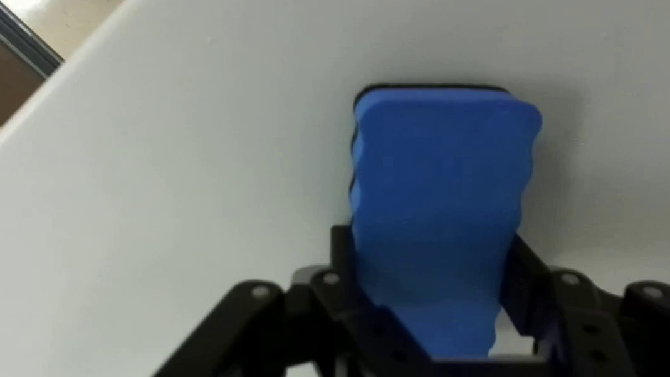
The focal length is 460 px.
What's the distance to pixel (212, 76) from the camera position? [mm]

142mm.

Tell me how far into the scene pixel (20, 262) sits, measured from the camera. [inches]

6.6in.

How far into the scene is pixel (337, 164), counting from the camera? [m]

0.157m.

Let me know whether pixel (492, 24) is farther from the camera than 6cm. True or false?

True.

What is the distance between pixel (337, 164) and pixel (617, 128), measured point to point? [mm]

96mm.

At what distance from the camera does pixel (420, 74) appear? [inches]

5.7in.

